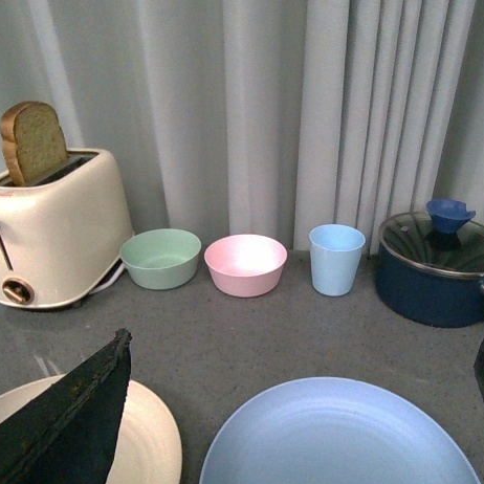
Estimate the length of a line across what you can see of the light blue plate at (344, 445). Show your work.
Actual size ≈ 20.6 cm
Edge pixels: (215, 440), (452, 440)
Size in the image = 452 - 215 = 237 px
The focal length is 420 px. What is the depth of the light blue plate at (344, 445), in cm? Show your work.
Distance from the camera = focal length * actual size / size in the image = 420 * 20.6 / 237 = 36.5 cm
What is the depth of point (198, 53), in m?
0.575
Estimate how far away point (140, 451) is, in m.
0.366
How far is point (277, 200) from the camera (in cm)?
67.1
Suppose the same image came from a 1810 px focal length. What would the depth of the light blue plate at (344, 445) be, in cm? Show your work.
Distance from the camera = focal length * actual size / size in the image = 1810 * 20.6 / 237 = 157.3 cm
